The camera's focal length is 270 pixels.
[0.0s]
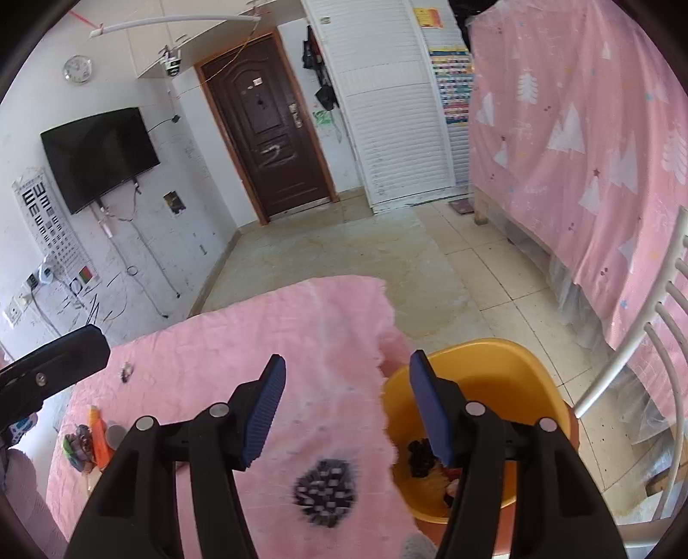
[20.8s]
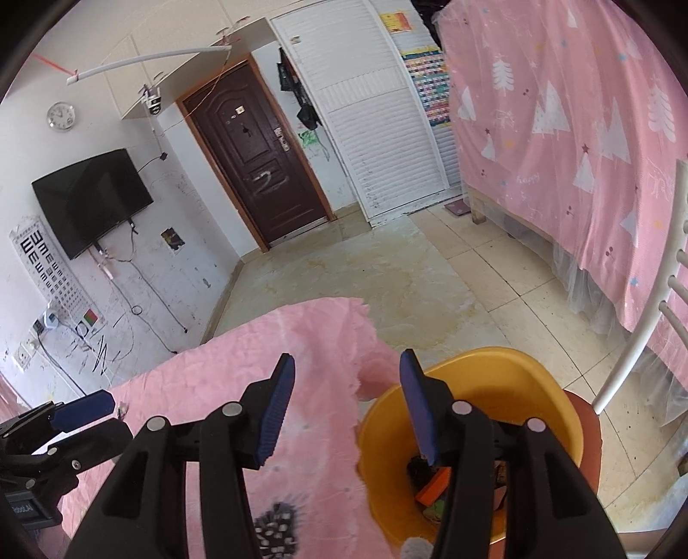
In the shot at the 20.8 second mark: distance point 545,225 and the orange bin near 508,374 1007 mm
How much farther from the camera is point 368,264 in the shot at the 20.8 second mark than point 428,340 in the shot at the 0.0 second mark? 662 mm
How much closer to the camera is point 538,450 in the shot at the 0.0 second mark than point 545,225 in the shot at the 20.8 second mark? 834 mm
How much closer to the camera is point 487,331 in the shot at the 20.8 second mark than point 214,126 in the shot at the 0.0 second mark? 1016 mm
